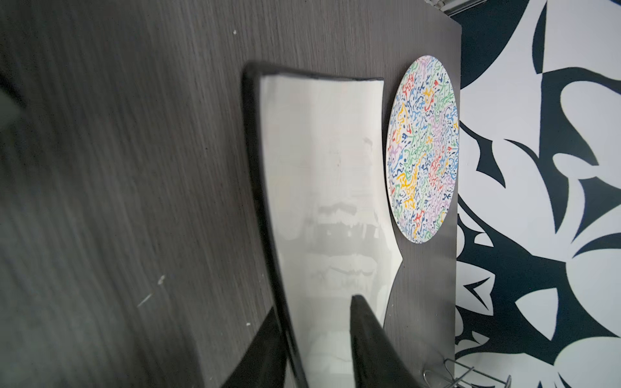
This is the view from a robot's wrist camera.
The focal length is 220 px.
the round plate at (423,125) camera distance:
0.319 m
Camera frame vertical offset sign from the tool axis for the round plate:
Up
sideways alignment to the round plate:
0.158 m right
